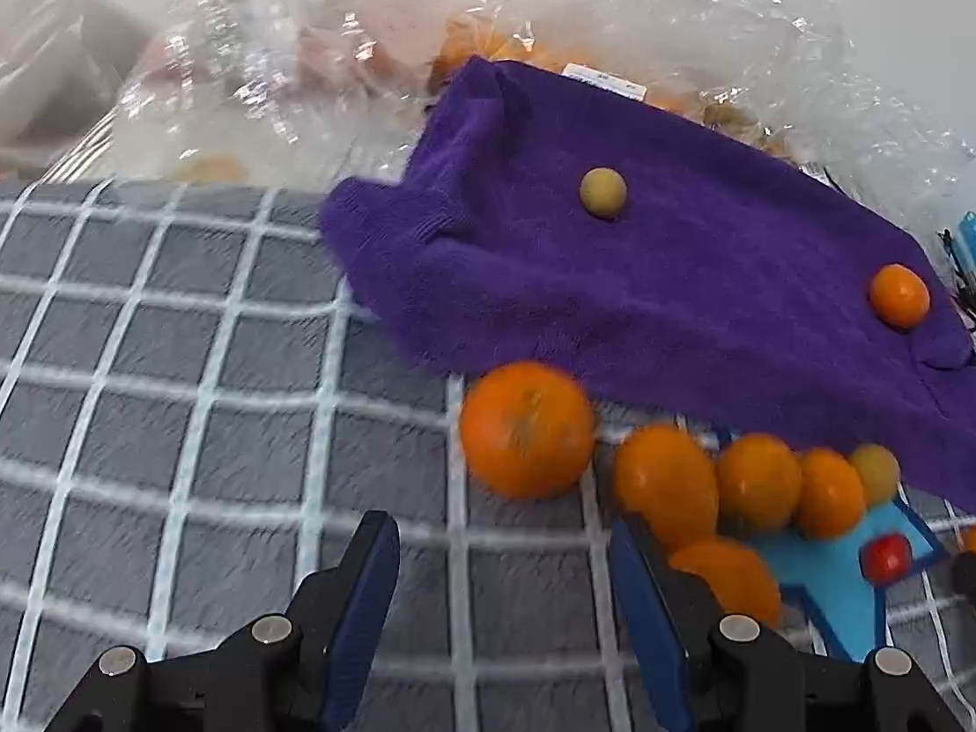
Question: Of the large orange located at <525, 421> and the purple terry cloth located at <721, 302>, which one is farther from the camera?
Answer: purple terry cloth

Question: depth of the small yellow-green fruit located at <603, 187>
[meters]
Answer: 0.244

Question: Determine whether the large orange located at <525, 421> is narrower than 0.05 metres. (yes/no)
Answer: Yes

Question: Along the viewing direction, how far away is the big orange located at <760, 476>? [meters]
Answer: 0.159

Question: Length of the straight line joining the purple terry cloth located at <721, 302> and the large orange located at <525, 421>? [meters]
Answer: 0.141

